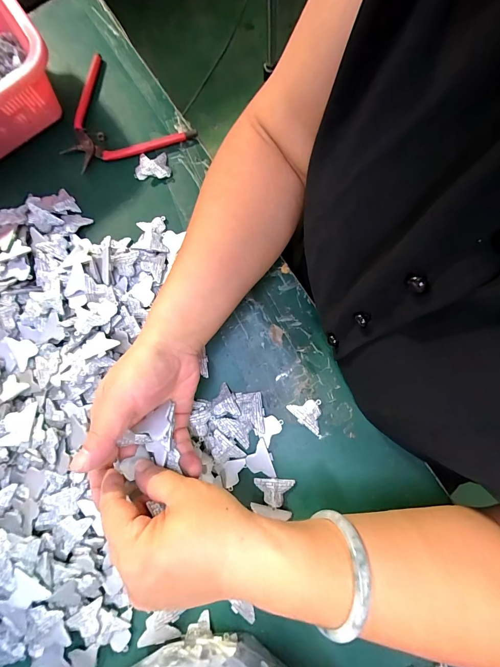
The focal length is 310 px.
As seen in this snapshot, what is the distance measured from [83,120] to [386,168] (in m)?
0.35

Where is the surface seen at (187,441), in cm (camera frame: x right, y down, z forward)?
(-5.1, 8.8, 25.3)

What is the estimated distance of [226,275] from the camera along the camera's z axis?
0.844ft

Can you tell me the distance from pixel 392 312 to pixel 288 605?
18.6 cm

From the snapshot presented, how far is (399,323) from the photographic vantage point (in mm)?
179

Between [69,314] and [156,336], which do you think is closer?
[156,336]

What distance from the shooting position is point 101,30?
361 mm

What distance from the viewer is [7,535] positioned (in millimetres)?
267

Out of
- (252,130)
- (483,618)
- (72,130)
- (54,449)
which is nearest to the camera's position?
(483,618)

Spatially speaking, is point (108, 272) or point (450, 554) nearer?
point (450, 554)

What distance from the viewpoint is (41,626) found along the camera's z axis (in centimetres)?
26.4

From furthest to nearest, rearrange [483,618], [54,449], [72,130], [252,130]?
[72,130], [54,449], [252,130], [483,618]

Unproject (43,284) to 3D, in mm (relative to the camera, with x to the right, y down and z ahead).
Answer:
(-207, -49, 311)

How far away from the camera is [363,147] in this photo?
6.92 inches

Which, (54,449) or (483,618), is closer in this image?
(483,618)

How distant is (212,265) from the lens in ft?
0.83

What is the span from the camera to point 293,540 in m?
0.19

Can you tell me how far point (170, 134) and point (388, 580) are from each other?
434 millimetres

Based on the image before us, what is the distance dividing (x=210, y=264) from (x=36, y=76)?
25.4 centimetres

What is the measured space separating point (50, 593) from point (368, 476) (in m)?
0.29

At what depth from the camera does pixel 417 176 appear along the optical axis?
155 millimetres

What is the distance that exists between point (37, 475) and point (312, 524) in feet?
0.81

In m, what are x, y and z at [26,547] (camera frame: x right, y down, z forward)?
(-0.188, 0.181, 0.261)
